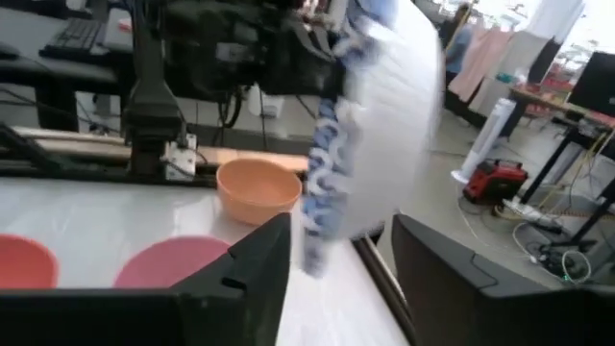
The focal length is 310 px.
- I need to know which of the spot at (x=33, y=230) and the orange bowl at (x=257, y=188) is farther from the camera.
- the orange bowl at (x=257, y=188)
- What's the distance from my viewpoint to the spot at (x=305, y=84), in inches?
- 10.6 inches
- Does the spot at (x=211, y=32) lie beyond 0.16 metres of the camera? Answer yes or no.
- yes
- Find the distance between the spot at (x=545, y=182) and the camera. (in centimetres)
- 348.2 centimetres
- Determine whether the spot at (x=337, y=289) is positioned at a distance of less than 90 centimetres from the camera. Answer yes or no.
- yes
